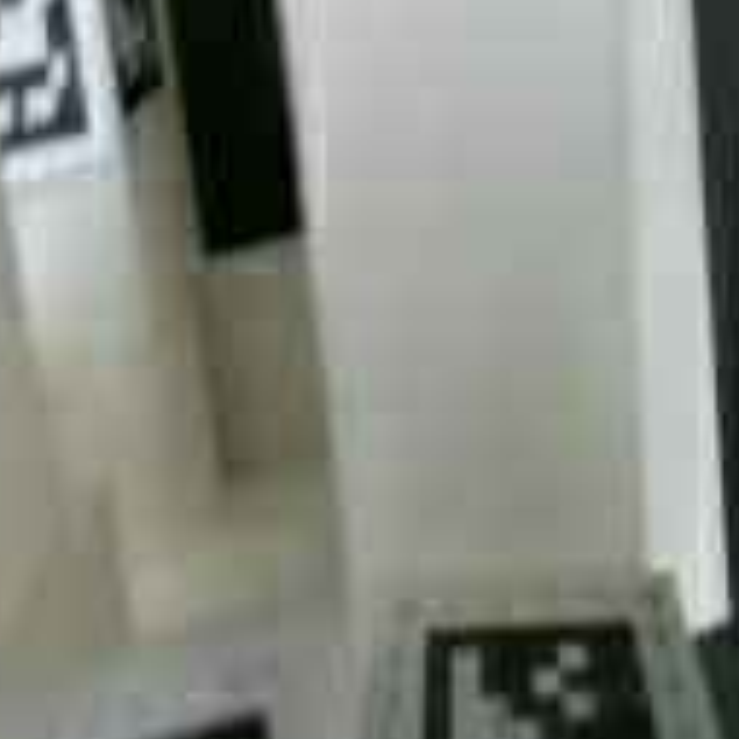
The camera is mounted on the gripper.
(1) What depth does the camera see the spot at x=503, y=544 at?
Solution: around 9.0 cm
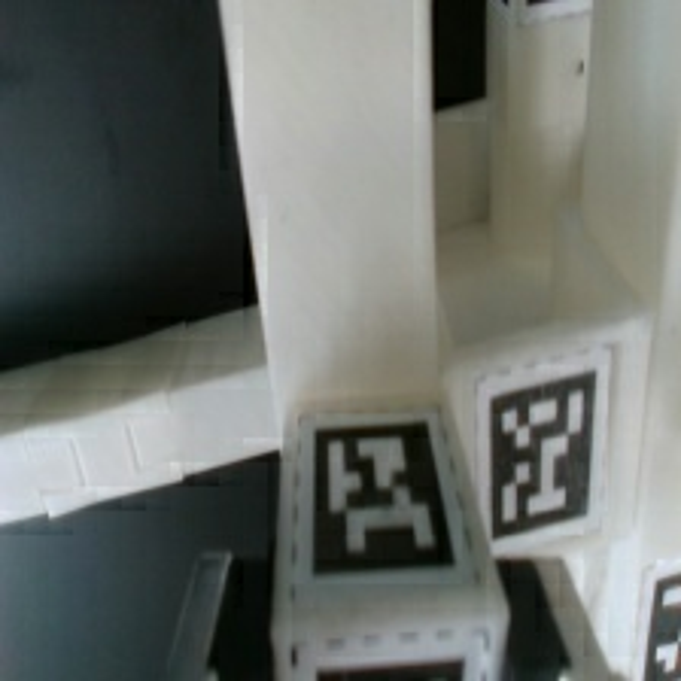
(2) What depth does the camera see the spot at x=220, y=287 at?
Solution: around 18.7 cm
